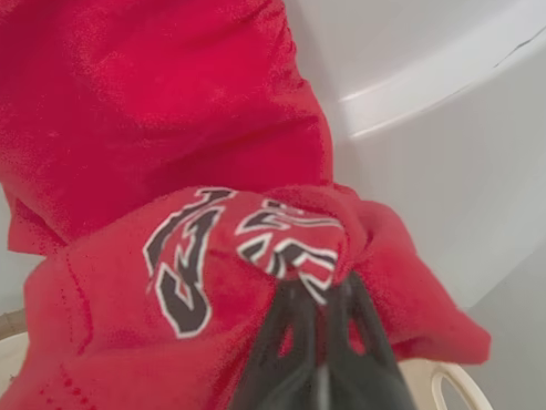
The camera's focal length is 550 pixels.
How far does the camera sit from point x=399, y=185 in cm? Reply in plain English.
Estimated at 26 centimeters.

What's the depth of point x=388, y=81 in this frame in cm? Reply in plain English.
The camera is 21 centimeters from point x=388, y=81.

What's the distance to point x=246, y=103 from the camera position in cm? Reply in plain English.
Around 15 centimeters.

